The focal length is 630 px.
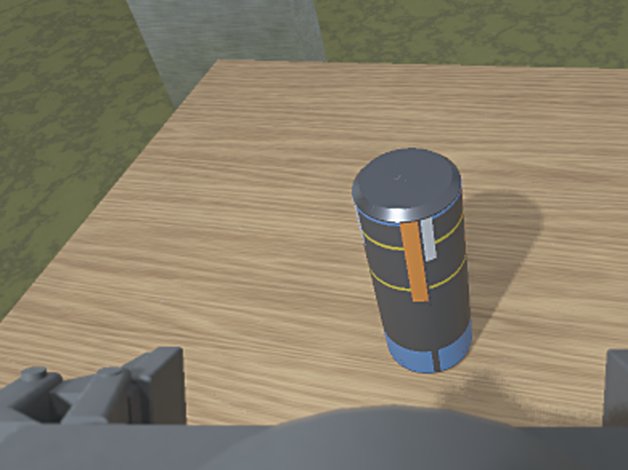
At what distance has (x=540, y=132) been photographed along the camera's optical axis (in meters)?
0.511

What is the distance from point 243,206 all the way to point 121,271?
105 mm

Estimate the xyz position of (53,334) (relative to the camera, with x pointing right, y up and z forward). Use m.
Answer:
(-0.180, -0.070, 0.468)

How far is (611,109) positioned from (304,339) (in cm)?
32.5

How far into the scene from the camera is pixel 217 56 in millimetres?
1601

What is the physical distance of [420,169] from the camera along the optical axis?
30.1 cm

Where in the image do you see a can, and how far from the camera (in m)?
(416, 255), 0.299 m

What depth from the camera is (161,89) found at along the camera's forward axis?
245.0 cm

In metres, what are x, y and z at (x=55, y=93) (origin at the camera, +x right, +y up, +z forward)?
(-0.978, 0.537, 2.585)

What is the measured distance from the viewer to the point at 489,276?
416mm

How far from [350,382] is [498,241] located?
14.8 centimetres

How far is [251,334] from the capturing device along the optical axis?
427 mm

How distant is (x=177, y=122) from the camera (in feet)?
2.088

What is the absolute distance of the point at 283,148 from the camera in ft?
1.871
